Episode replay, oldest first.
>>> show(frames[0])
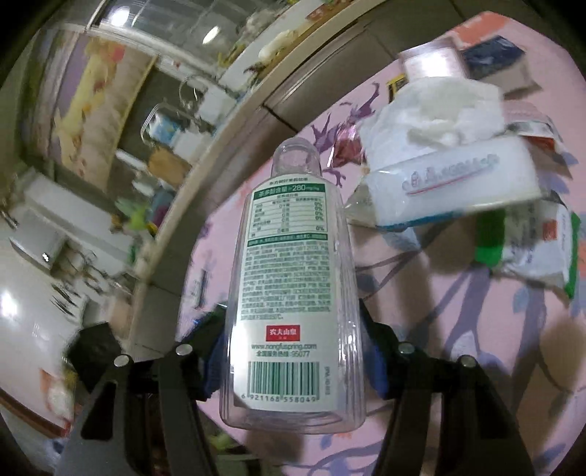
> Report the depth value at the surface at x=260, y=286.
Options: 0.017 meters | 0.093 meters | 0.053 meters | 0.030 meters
0.093 meters
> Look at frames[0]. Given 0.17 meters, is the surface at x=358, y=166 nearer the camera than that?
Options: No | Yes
No
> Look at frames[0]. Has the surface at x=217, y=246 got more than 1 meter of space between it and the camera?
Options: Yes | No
No
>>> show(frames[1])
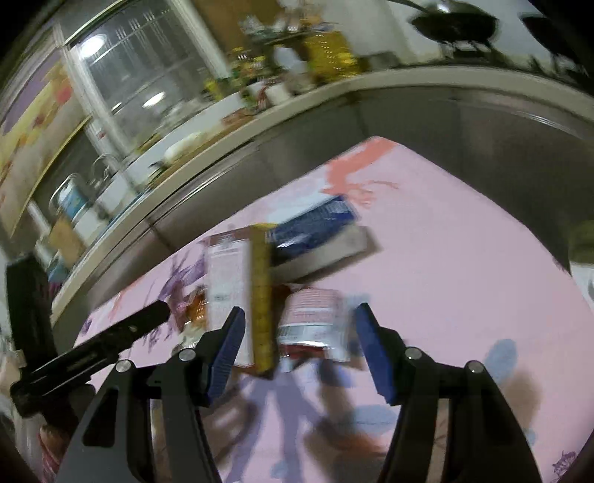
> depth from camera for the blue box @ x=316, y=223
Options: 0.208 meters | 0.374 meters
0.208 meters
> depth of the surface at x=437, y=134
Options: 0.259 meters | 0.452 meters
0.452 meters
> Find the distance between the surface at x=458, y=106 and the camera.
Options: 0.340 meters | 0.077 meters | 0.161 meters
0.340 meters
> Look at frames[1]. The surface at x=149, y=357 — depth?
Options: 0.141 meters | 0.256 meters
0.256 meters
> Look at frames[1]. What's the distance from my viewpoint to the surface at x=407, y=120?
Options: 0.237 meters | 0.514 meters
0.514 meters
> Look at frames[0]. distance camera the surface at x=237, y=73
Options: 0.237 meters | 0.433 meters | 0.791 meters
0.791 meters
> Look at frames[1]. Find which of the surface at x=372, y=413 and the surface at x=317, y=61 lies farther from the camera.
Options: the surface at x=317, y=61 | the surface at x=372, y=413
the surface at x=317, y=61
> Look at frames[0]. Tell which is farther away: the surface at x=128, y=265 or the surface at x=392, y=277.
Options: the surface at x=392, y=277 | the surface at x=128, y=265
the surface at x=128, y=265
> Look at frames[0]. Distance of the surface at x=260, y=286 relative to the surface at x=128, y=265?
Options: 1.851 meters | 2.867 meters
1.851 meters
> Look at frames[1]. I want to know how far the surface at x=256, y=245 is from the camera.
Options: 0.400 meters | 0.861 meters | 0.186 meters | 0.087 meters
0.186 meters
